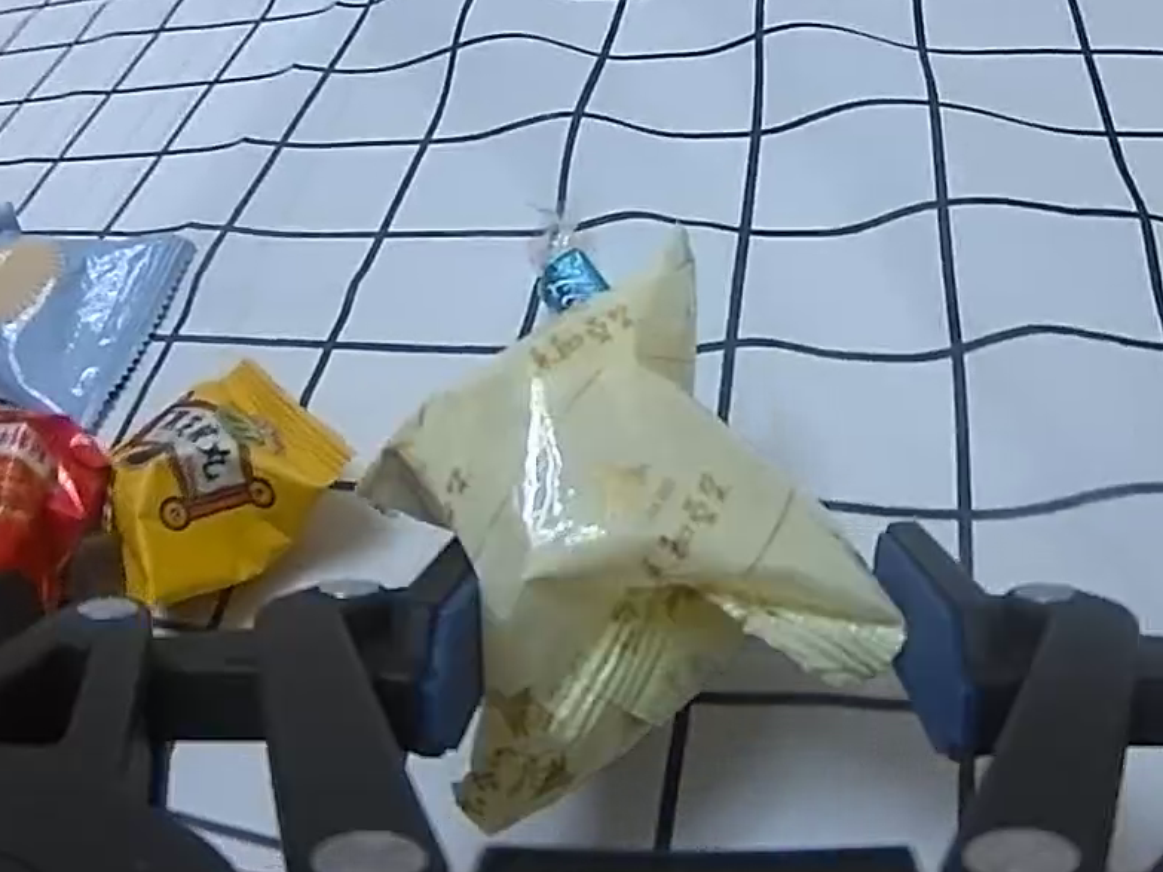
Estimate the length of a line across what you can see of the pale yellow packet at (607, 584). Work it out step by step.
Real span ≈ 5.0 cm
Edges: (484, 367), (678, 709)
Span in the image = √((678 - 484)² + (709 - 367)²) = 393 px
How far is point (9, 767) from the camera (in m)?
0.06
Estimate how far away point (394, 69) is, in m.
0.33
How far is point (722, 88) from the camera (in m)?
0.30
